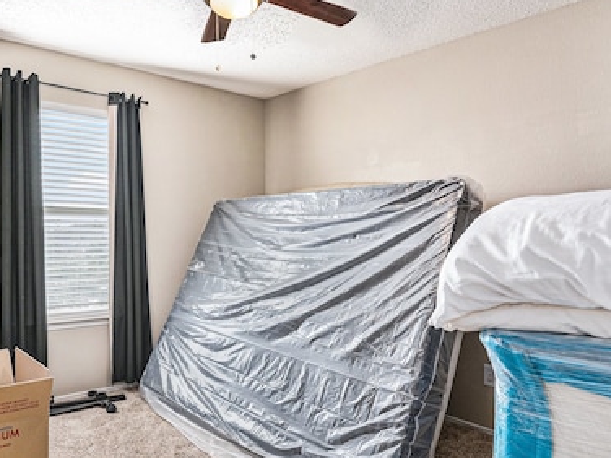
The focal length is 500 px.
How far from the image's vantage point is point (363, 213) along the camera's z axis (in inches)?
115

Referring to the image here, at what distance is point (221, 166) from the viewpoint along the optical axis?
4339 mm

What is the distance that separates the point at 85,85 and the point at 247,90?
1.42 metres

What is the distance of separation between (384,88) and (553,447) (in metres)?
3.00

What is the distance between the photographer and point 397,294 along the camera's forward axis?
2.55 metres

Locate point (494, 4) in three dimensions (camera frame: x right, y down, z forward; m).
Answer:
(1.02, -1.23, 2.85)

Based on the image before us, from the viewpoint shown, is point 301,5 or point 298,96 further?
point 298,96

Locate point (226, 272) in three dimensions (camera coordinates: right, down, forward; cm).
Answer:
(-58, 31, 357)

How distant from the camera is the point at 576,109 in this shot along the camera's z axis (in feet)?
9.46

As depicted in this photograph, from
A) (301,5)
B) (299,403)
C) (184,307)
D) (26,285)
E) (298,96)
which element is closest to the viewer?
(301,5)

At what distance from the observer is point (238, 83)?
13.6 ft

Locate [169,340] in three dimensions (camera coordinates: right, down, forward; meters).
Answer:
(-0.99, 0.81, 3.54)

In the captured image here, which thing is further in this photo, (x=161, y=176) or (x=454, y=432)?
(x=161, y=176)

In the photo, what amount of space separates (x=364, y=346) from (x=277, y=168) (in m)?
2.42

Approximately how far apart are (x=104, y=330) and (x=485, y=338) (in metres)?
3.02

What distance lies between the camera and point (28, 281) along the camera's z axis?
10.2 ft

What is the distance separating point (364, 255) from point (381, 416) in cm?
84

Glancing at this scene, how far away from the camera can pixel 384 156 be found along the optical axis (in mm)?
3752

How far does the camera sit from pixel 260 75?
3960 mm

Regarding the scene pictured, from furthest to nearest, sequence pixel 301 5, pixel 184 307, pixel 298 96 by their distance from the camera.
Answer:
pixel 298 96
pixel 184 307
pixel 301 5

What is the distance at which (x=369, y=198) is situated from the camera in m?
2.94

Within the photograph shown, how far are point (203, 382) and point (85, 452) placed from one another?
780mm

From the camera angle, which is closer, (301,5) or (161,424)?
(301,5)
